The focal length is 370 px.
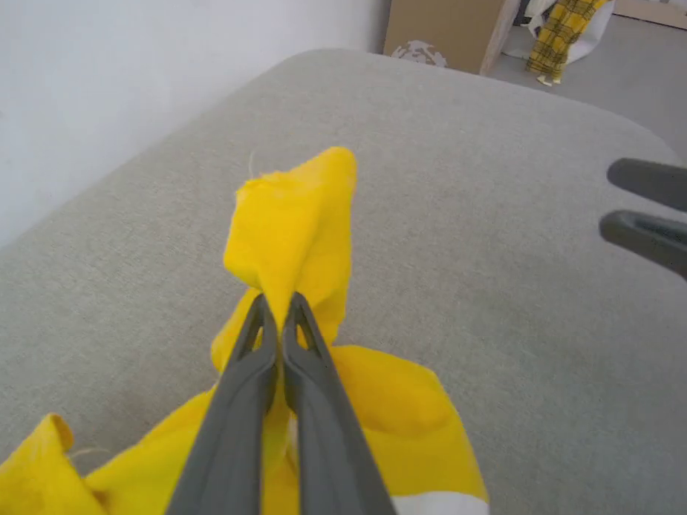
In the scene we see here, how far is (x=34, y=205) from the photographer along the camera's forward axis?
370 mm

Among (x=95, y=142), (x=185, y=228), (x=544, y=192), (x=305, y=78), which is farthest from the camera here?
(x=305, y=78)

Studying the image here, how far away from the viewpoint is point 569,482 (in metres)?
0.189

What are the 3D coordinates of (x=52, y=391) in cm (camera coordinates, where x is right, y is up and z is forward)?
(-16.6, -7.7, 18.7)

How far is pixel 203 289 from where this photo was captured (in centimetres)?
24.1

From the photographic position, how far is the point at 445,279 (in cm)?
26.3

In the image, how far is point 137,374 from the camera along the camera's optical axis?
197 mm

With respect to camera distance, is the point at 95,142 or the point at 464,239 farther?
the point at 95,142

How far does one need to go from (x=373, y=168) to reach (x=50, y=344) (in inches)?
11.46

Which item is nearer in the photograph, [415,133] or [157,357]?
[157,357]

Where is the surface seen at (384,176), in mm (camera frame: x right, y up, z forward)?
(36, 73, 340)

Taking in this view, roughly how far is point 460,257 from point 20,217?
457mm

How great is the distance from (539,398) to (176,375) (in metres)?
0.202

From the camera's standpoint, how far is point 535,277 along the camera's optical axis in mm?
275

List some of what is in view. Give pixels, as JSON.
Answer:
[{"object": "plaid cloth", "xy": [563, 22]}, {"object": "cardboard box", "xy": [443, 25]}]

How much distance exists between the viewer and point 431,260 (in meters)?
0.274

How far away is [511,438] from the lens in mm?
199

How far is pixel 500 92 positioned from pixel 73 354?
531mm
